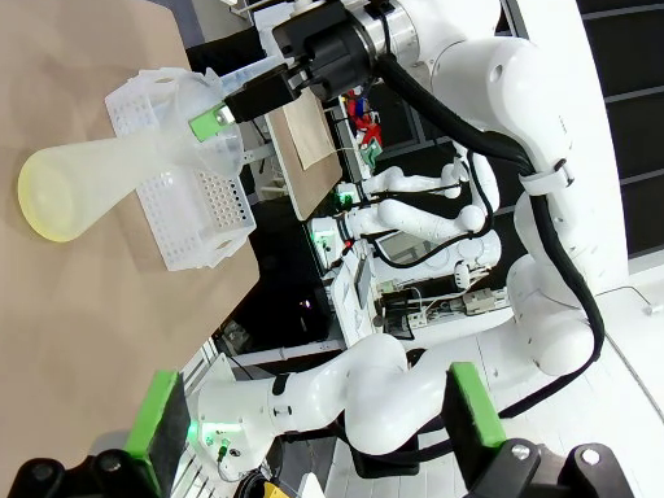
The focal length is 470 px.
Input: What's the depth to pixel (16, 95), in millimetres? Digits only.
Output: 413
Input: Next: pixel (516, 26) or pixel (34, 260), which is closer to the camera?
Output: pixel (34, 260)
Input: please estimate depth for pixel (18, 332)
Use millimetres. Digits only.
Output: 366
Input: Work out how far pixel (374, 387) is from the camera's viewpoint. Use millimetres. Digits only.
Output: 726
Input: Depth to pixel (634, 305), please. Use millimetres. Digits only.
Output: 3797
